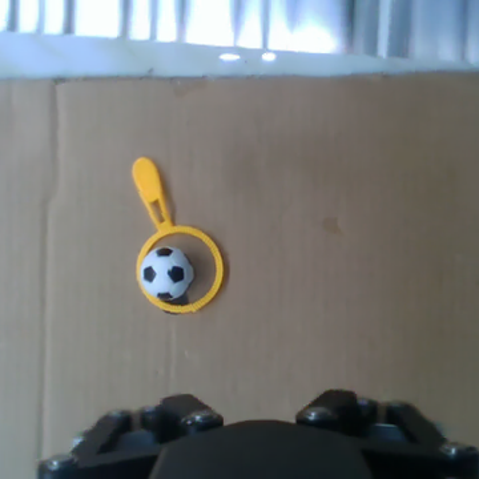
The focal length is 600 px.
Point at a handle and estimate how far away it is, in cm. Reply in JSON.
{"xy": [147, 173], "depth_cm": 41.5}
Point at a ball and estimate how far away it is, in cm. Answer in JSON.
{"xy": [166, 268], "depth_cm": 38.4}
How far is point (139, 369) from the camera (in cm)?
41.6
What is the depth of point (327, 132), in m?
0.419
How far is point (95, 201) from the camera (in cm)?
41.7
